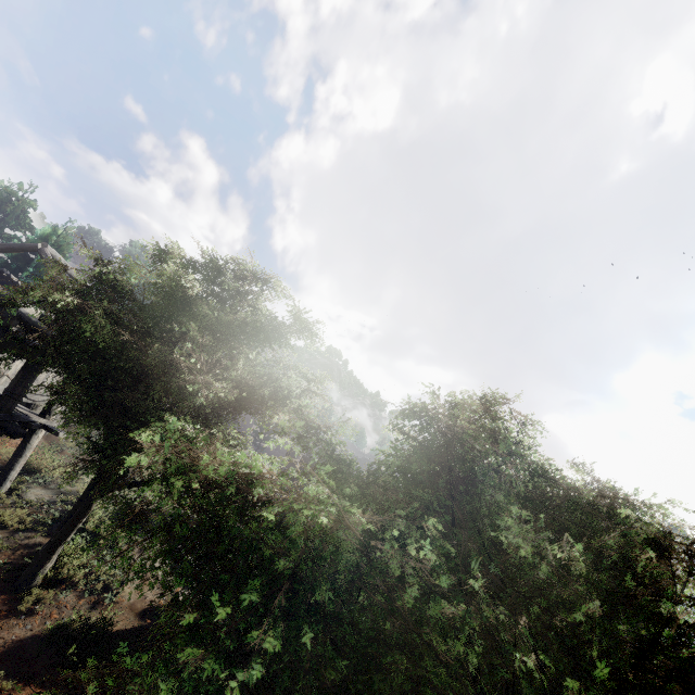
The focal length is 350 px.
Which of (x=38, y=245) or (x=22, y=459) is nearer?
(x=22, y=459)

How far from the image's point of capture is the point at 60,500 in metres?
11.6

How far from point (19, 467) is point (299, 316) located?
1094 cm

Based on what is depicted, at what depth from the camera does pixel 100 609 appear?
8.52m

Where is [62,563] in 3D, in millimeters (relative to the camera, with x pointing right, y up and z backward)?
(-7299, -5520, -8898)

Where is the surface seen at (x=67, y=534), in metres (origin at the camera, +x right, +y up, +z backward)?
(-6.73, -4.51, -8.37)

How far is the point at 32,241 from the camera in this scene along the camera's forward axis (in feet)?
80.1

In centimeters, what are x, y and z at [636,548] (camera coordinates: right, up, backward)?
(320, -223, -385)

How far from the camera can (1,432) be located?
340 inches

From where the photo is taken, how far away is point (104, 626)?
301 inches

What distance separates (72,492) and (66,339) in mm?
8199

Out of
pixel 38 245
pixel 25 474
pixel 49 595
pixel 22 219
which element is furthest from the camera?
pixel 22 219

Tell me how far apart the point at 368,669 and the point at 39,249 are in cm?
2272

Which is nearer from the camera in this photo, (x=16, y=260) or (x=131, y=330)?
(x=131, y=330)

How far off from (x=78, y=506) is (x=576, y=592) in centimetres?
1081

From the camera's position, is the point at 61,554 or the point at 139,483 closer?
the point at 139,483

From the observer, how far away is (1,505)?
10500mm

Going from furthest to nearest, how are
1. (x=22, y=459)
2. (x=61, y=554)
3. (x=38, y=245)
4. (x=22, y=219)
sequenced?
(x=22, y=219) > (x=38, y=245) > (x=22, y=459) > (x=61, y=554)

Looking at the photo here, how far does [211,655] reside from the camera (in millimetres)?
1399

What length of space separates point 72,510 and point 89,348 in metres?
4.80

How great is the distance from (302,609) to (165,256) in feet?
36.3

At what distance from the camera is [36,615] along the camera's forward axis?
25.4ft

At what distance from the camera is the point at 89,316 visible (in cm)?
696
